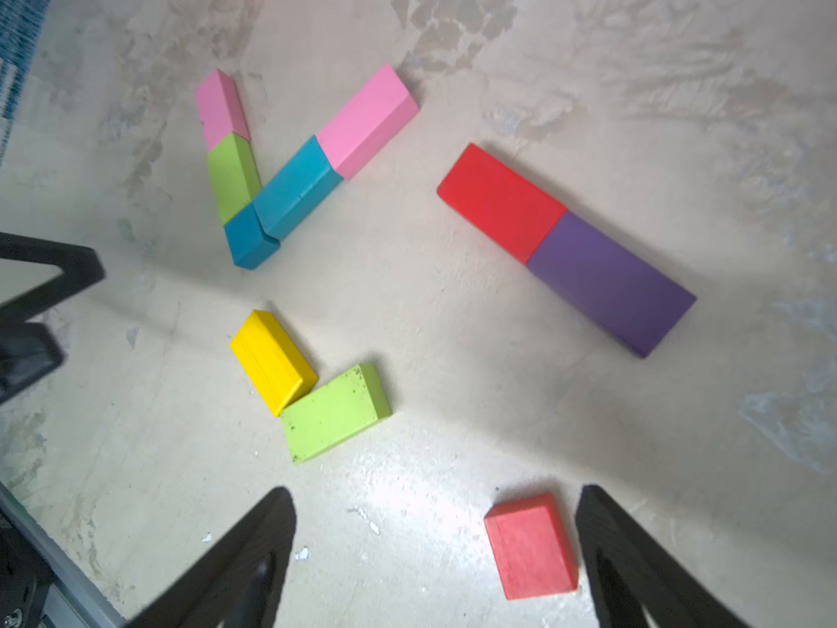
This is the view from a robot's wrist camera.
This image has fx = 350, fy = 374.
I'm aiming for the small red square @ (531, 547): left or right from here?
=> right
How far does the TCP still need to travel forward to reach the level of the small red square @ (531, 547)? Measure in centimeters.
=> 3cm
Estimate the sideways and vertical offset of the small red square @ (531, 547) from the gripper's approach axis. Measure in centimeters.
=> right by 4cm and down by 6cm
